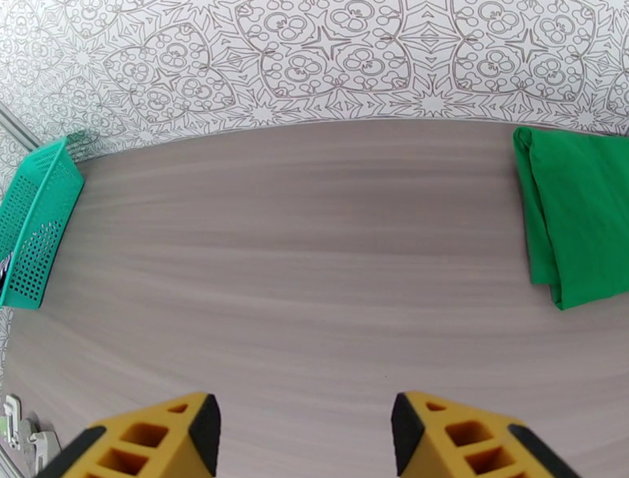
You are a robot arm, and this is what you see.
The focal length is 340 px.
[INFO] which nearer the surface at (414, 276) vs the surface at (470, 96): The surface at (414, 276)
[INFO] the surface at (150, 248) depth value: 42 centimeters
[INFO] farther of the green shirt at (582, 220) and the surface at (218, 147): The surface at (218, 147)
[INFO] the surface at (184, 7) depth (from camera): 31 centimeters
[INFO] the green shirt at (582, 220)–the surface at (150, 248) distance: 52 centimeters
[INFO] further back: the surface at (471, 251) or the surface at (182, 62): The surface at (182, 62)
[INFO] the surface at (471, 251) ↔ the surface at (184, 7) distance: 43 centimeters
